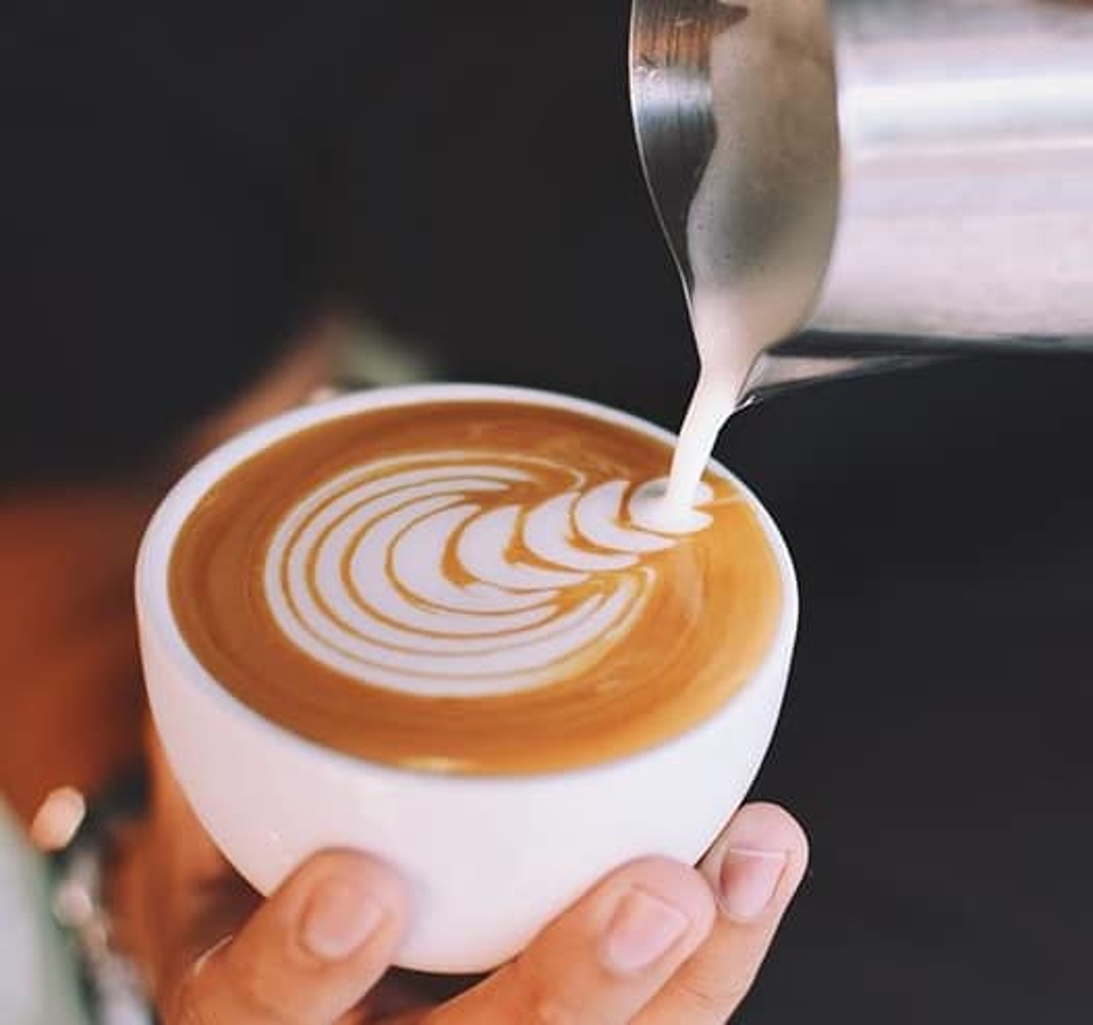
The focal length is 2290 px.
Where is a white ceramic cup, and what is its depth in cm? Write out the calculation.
Pixel: (417, 814)
Endpoints: (150, 683), (722, 826)
Size in the image = √((722 - 150)² + (826 - 683)²) = 590 px
Physical size ≈ 8.5 cm
Distance from the camera = focal length × physical size / size in the image = 2290 × 8.5 / 590 = 33.0 cm
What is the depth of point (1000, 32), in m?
0.305
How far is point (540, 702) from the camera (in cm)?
33.7
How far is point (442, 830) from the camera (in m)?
0.321
